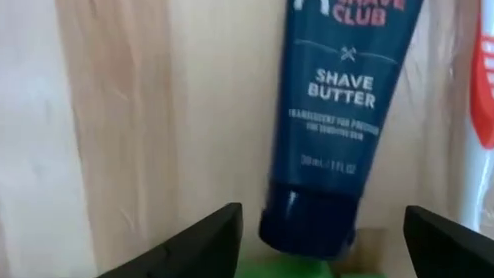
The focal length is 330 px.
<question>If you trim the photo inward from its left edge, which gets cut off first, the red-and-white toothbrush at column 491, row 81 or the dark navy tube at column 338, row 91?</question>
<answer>The dark navy tube.</answer>
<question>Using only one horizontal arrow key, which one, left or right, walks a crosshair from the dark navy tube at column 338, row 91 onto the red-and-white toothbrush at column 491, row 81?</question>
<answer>Right.</answer>
